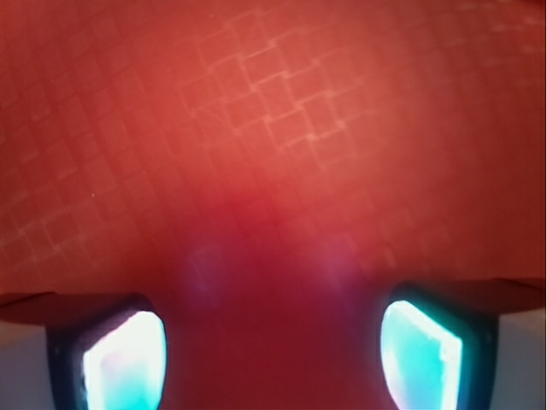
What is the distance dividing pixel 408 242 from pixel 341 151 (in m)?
0.04

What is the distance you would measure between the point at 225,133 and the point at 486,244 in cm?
9.5

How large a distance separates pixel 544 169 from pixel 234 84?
111 mm

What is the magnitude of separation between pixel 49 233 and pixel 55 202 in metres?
0.01

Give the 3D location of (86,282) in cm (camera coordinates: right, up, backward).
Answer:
(-5.8, -2.5, -9.2)

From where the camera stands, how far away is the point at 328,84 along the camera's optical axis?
0.09 metres

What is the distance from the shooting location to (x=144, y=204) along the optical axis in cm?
8.9

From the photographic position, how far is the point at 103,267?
0.299 ft

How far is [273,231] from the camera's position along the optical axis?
0.295 ft

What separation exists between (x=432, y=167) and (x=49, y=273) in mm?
132

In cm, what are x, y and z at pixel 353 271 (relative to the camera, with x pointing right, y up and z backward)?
(3.1, -2.0, -9.1)

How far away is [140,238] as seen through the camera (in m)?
0.09

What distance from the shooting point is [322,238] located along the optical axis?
90 mm

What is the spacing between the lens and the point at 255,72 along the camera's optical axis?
0.09m

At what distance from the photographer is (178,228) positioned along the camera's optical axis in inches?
3.54

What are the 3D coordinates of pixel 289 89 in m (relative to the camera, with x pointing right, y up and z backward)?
(0.009, 0.037, -0.086)

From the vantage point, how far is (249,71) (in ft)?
0.28

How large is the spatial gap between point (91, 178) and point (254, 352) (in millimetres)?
78
